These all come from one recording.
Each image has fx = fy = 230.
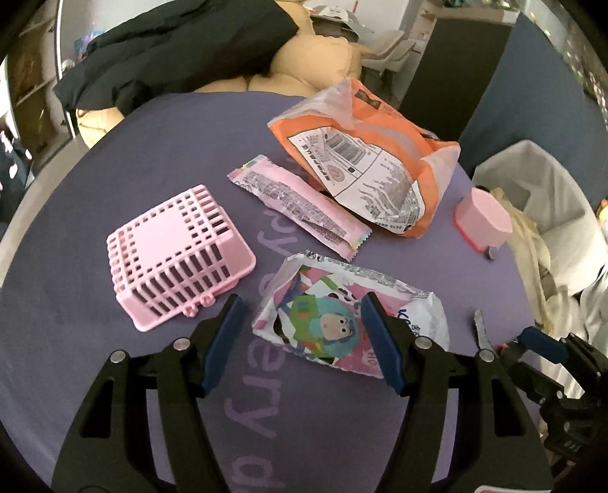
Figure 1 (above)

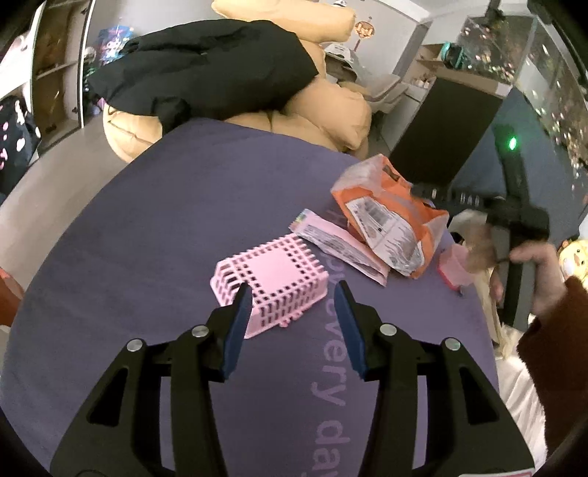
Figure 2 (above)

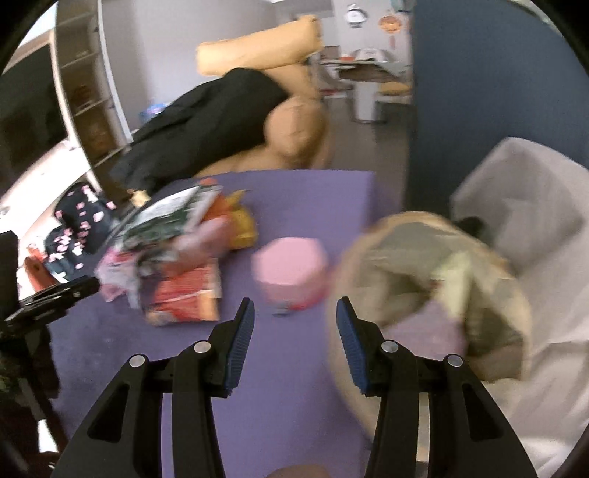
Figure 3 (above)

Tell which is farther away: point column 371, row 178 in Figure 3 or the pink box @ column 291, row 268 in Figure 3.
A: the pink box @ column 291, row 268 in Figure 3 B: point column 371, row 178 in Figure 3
B
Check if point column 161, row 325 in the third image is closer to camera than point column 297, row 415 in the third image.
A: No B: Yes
A
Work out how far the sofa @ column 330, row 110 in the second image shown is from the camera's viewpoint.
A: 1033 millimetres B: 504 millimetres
B
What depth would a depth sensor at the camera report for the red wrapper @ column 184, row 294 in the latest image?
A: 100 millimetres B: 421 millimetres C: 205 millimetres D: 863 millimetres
C
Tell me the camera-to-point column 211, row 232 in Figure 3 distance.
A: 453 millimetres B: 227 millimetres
B
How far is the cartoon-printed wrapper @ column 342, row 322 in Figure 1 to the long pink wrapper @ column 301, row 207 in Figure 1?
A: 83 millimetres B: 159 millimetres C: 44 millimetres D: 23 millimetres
A
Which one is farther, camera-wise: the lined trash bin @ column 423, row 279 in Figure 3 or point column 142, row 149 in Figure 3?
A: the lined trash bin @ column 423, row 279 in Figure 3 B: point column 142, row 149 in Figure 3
B
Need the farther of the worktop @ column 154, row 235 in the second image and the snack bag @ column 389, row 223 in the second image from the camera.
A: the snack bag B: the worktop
A
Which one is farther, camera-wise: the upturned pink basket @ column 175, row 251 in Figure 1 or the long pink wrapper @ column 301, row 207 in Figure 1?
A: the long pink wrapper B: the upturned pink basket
A
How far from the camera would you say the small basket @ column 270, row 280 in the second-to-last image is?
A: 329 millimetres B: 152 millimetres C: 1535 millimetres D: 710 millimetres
B
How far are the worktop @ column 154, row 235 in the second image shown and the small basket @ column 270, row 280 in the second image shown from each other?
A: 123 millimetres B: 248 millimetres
A
